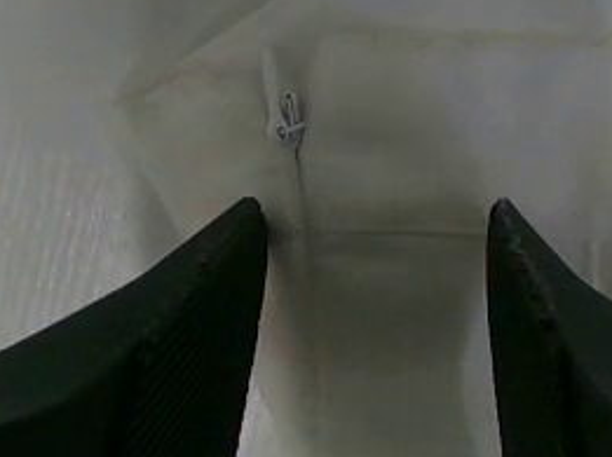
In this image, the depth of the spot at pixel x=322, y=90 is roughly 14.9 cm.
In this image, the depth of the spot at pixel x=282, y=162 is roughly 15.4 cm.
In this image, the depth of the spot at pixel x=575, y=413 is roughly 6.8 cm.
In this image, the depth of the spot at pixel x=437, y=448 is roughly 16.9 cm.
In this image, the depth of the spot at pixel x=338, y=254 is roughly 15.7 cm.
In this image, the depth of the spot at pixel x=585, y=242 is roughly 14.8 cm.
